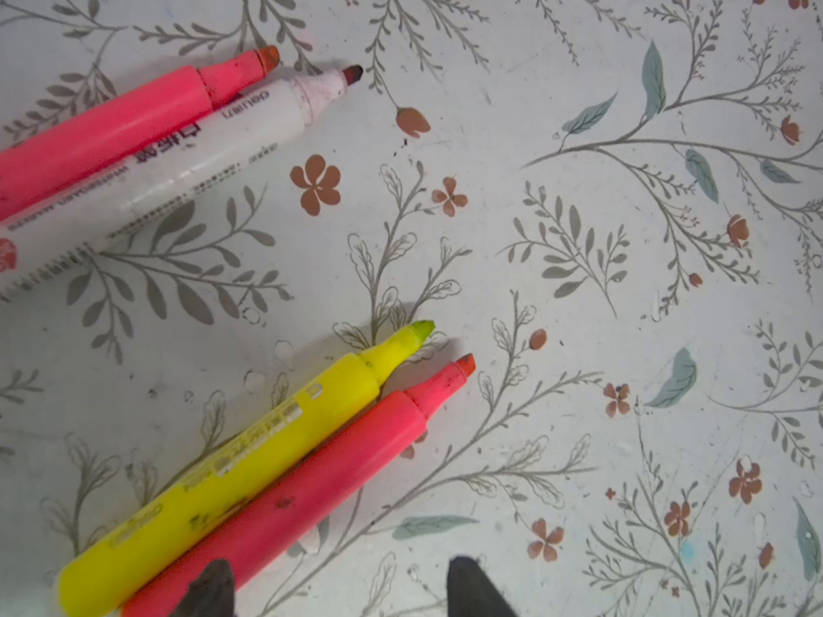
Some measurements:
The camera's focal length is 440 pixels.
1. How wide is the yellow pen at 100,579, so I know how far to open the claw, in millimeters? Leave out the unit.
15
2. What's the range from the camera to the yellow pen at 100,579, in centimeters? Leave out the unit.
10.8
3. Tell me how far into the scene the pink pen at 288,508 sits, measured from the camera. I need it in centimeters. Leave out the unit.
12.0
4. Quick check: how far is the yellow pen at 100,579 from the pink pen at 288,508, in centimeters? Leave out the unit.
4.7
